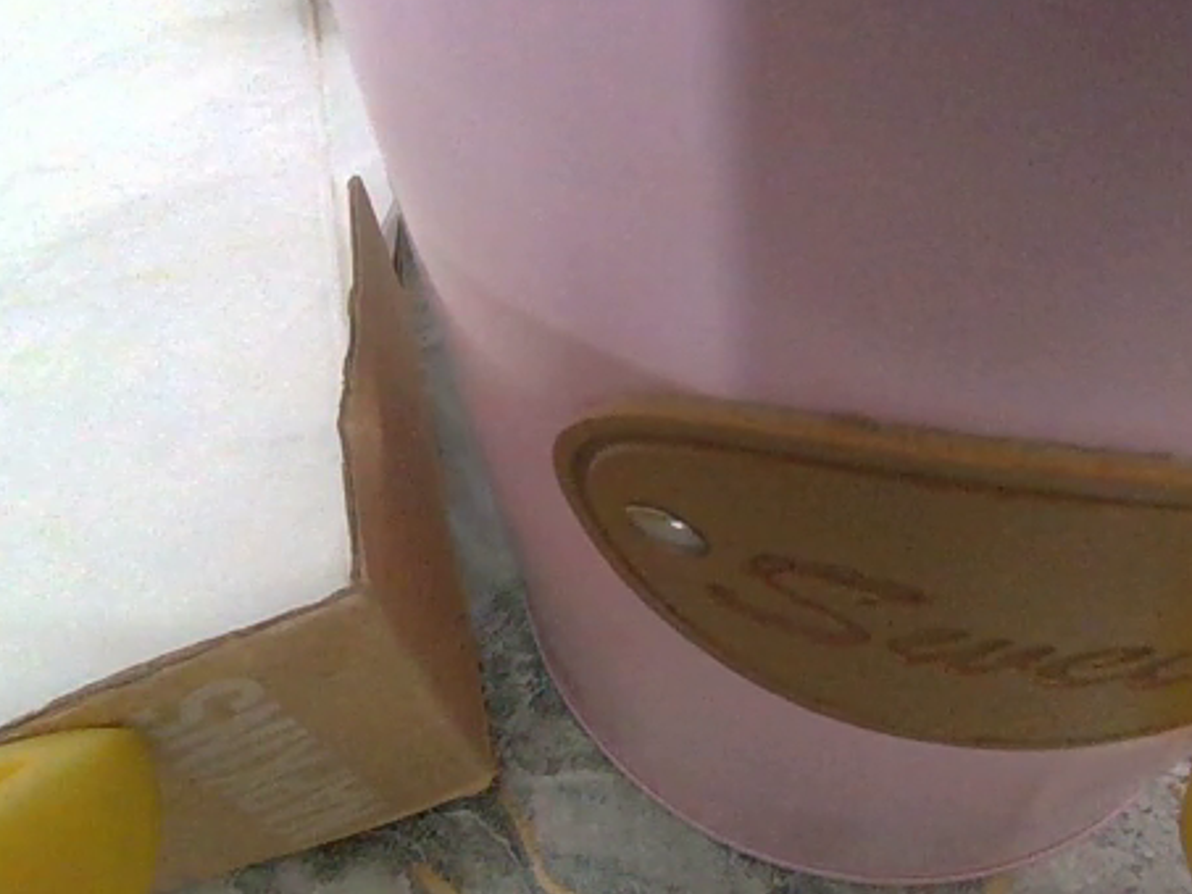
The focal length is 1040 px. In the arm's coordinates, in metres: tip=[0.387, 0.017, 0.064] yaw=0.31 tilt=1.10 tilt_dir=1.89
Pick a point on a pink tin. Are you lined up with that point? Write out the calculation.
Pink tin: at (930, 295)
Going straight down, the gripper lands at: (666, 789)
Error right in the picture ≈ 0.014 m
Error up in the picture ≈ 0.006 m
Picture right, in the arm's axes = (cos(yaw), sin(yaw)) = (cos(0.31), sin(0.31)) = (0.952, 0.305)
Picture up, in the arm's axes = (-sin(yaw), cos(yaw)) = (-0.305, 0.952)
Move = error right * picture right + error up * picture up = 0.014 * (0.952, 0.305) + 0.006 * (-0.305, 0.952) = (0.011, 0.010) m
Target = tip + move = (0.387, 0.017) + (0.011, 0.010) = (0.398, 0.027) m
Distance to move = sqrt(0.011^2 + 0.010^2) = 0.015 m
Lined up (within 0.02 m)? 0.015 < 0.02, so yes
